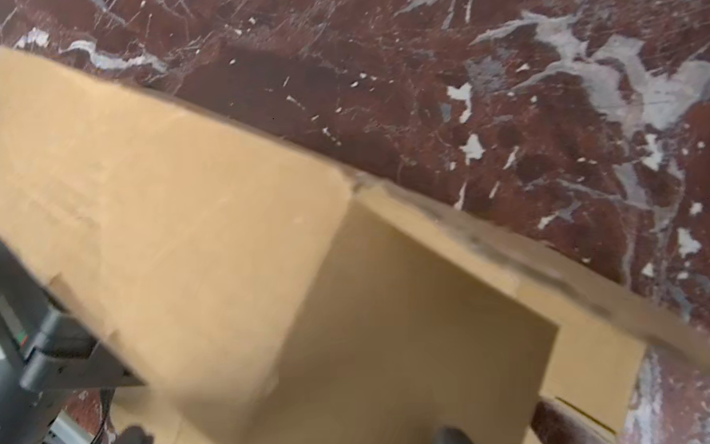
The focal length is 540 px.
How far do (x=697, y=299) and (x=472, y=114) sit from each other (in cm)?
10.3

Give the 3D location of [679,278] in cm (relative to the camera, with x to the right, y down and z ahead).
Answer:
(11.4, 1.7, 21.4)

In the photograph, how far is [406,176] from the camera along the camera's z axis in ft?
0.852

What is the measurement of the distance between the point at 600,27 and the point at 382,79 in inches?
3.74

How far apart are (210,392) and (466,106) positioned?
0.185m

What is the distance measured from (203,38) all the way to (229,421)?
0.905 ft

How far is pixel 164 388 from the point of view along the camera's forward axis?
10.1 centimetres

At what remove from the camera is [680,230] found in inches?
8.42

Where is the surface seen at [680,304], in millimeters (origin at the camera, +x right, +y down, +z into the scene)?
(114, 25, 214)

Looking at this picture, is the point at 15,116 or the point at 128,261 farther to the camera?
the point at 15,116

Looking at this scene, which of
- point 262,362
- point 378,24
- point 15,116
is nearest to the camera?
point 262,362

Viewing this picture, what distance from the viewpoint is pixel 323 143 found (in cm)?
28.1

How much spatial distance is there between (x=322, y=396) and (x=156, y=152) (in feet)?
0.201

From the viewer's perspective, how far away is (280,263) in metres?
0.097

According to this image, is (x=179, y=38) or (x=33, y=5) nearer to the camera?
(x=179, y=38)

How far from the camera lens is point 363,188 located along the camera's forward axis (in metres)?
0.097

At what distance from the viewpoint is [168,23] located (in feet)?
1.098

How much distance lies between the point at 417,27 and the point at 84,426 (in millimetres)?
313

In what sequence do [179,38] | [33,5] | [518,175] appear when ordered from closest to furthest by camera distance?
[518,175] < [179,38] < [33,5]

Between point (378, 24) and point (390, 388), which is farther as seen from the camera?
point (378, 24)

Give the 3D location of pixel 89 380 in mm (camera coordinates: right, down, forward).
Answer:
(-101, 55, 201)

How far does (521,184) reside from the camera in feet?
0.779

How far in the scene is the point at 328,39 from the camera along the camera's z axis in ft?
0.919
